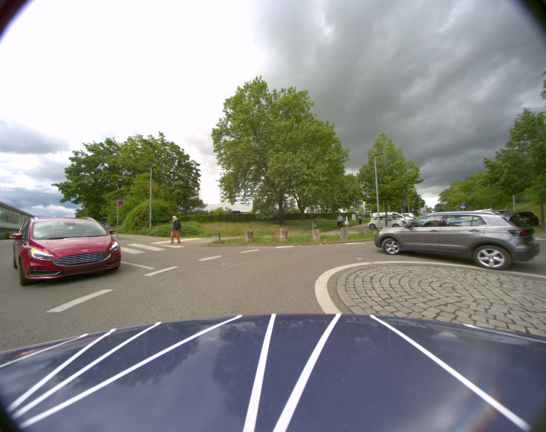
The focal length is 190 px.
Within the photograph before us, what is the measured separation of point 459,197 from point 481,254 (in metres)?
46.3

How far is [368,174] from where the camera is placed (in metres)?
18.7

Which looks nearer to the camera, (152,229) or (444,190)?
(152,229)

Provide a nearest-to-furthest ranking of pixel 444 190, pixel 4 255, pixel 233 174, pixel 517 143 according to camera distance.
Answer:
pixel 4 255 → pixel 517 143 → pixel 233 174 → pixel 444 190

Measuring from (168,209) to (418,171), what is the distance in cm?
2278

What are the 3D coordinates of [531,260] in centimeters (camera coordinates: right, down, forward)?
(610, 100, 454)

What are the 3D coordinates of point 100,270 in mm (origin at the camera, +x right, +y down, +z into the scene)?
(-4630, 1403, 5121)

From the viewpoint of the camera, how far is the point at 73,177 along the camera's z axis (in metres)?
28.5

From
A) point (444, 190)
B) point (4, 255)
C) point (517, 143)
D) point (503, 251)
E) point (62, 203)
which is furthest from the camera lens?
point (444, 190)

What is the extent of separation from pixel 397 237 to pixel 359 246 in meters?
2.91

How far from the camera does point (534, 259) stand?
447 centimetres

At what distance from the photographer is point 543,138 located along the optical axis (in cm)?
1395

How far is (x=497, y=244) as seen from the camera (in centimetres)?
495

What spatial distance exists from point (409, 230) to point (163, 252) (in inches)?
428

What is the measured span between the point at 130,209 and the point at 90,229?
792 inches

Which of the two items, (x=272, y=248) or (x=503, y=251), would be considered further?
(x=272, y=248)

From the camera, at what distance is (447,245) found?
231 inches

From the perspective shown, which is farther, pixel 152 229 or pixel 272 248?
pixel 152 229

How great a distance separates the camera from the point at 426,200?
7857 cm

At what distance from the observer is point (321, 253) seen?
8.07 metres

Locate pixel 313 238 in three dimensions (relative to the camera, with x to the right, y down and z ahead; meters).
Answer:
(2.32, 1.24, 11.41)

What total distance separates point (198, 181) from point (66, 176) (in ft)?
65.2

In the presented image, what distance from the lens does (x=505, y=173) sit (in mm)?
14760
